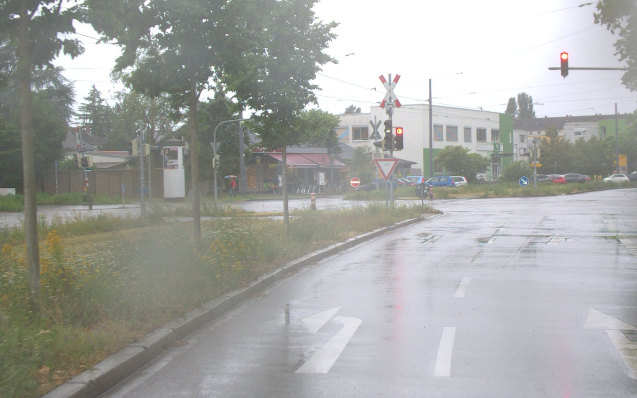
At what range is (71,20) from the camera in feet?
34.5

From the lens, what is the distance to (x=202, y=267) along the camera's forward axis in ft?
48.2

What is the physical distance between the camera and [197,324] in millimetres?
11085

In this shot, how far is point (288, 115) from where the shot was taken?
80.6ft

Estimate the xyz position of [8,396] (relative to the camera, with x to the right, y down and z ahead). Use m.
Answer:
(-1.79, 1.17, 6.61)

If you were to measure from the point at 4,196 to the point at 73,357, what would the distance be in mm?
63218

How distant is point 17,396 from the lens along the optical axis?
663 centimetres

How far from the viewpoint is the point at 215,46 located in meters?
17.2

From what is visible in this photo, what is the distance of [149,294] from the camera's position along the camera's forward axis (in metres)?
11.0

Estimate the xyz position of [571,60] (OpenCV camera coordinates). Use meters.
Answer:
(9.12, -4.80, 40.67)

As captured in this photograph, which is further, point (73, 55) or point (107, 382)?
point (73, 55)

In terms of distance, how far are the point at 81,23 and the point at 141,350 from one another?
329cm

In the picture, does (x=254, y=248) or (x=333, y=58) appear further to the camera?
(x=333, y=58)

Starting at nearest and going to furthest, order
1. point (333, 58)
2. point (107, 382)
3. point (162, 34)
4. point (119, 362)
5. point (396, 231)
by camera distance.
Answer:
point (107, 382) → point (119, 362) → point (162, 34) → point (333, 58) → point (396, 231)

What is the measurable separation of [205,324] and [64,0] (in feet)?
11.1

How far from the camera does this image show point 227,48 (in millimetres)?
17090

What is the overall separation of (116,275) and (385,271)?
2512cm

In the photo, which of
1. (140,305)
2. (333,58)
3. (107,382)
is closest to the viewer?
(107,382)

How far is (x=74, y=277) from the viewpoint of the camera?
1106 centimetres

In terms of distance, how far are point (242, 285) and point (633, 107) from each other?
29674 millimetres

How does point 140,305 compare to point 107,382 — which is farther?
point 140,305

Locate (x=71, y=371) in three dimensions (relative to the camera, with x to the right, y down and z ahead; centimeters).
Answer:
(-173, 125, 806)

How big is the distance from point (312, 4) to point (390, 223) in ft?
34.3
